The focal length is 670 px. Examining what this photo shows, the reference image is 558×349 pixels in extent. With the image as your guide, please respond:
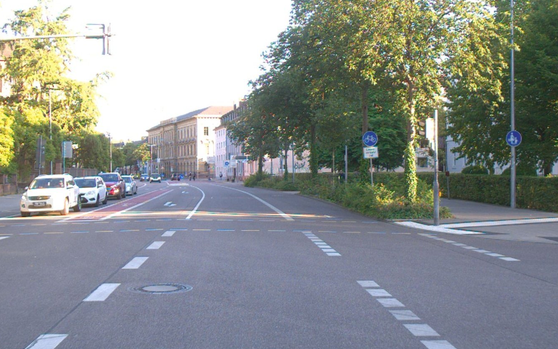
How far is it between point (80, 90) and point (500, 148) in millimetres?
47348

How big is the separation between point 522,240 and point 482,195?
1517cm

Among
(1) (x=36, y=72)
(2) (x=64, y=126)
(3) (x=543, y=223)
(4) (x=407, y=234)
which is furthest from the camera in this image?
(2) (x=64, y=126)

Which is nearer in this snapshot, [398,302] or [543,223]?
[398,302]

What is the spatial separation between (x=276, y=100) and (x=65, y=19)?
36274mm

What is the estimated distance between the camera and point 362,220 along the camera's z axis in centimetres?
2275

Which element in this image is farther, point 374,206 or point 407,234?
point 374,206

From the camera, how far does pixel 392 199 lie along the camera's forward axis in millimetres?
23807

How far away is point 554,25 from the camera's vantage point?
27.1 m

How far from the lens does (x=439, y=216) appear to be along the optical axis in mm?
20656

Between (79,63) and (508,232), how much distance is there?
2579 inches

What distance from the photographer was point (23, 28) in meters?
77.2

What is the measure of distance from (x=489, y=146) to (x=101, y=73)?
5111 centimetres

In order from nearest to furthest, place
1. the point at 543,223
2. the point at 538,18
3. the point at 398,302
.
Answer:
the point at 398,302
the point at 543,223
the point at 538,18

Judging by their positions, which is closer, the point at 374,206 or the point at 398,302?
the point at 398,302

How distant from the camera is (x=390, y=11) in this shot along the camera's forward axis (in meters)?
19.0

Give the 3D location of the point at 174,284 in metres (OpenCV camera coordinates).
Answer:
(-1.42, 1.41, 9.12)

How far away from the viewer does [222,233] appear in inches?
683

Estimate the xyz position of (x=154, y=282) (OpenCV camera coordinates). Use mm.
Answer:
(-1713, 1412, 9249)

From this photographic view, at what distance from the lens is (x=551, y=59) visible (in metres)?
25.0

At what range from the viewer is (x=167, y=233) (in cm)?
1714

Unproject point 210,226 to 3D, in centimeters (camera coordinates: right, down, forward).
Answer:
(-199, 143, 1943)

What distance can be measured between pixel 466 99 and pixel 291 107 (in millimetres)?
13393
